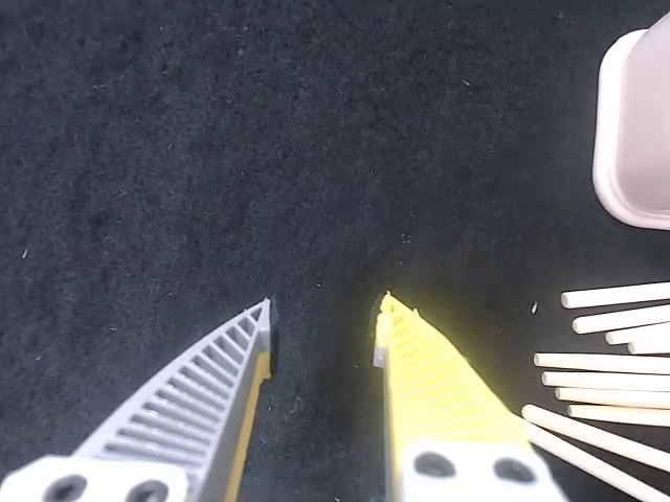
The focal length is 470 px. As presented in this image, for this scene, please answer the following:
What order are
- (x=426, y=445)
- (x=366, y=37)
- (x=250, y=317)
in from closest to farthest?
(x=426, y=445)
(x=250, y=317)
(x=366, y=37)

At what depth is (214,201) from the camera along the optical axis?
171 mm

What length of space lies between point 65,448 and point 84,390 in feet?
0.065

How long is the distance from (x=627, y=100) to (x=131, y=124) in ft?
0.571

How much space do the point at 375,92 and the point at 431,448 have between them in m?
0.131

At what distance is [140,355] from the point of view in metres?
0.164

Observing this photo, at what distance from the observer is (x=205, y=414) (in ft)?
0.285

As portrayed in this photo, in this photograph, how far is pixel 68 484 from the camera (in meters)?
0.067

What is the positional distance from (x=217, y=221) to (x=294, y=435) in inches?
3.10

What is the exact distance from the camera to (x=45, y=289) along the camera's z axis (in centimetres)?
16.7

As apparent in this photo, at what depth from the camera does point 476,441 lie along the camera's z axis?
0.274 feet

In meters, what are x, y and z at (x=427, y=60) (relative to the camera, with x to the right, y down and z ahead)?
(0.039, -0.068, 0.177)

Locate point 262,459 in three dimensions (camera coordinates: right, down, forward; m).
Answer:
(-0.020, 0.072, 0.160)

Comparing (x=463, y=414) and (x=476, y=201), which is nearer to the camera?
(x=463, y=414)

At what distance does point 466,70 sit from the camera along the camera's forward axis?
6.94 inches

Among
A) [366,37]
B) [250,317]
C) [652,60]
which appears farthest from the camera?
[366,37]

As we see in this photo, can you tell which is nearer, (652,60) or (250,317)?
(250,317)

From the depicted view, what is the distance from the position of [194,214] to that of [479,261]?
0.337 feet

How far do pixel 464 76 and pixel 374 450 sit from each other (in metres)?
0.136

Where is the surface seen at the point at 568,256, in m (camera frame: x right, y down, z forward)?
(0.086, 0.004, 0.168)

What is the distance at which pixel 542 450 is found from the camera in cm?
16.0

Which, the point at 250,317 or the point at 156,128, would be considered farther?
the point at 156,128

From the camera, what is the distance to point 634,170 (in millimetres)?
158
